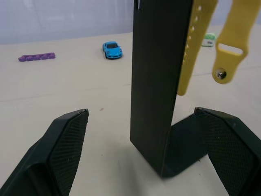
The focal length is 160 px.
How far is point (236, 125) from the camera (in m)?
0.069
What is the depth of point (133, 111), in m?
0.153
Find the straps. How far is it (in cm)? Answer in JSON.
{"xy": [230, 32], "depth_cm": 12.6}
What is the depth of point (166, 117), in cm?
10.9
